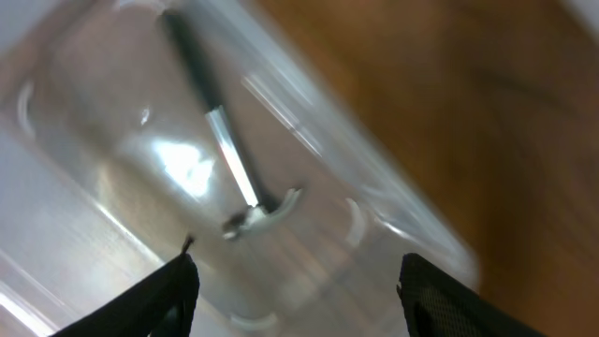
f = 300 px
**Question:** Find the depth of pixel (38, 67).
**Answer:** about 9.2 inches

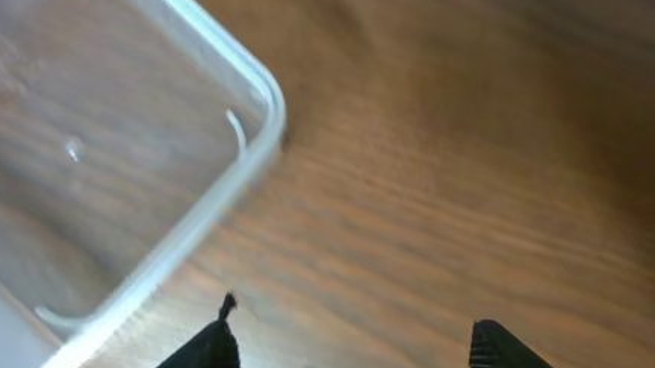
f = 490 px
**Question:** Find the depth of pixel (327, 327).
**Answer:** about 10.3 inches

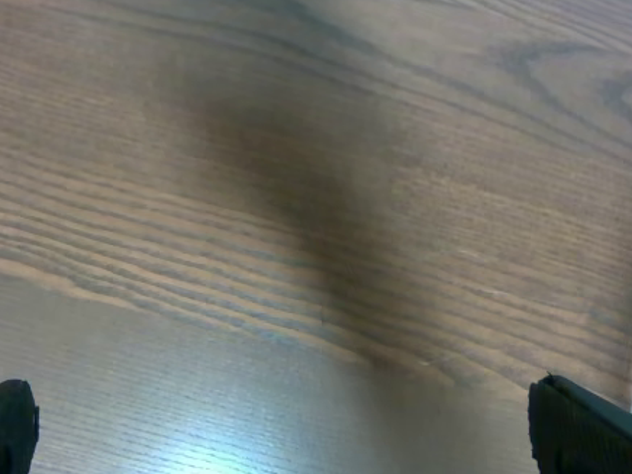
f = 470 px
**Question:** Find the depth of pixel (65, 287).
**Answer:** about 11.8 inches

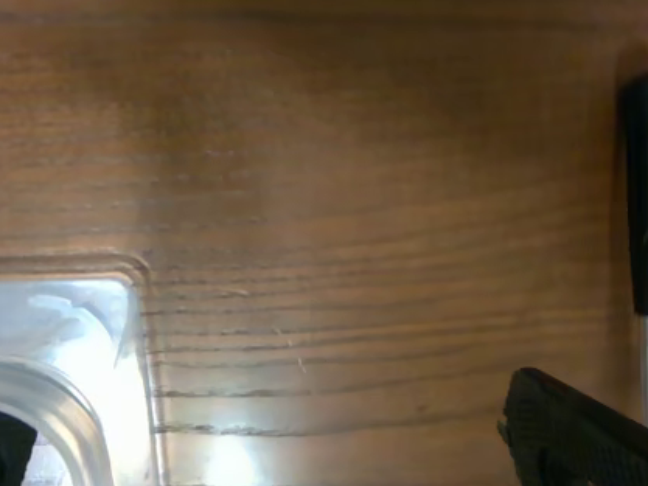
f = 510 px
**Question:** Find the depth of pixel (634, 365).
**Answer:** about 8.4 inches

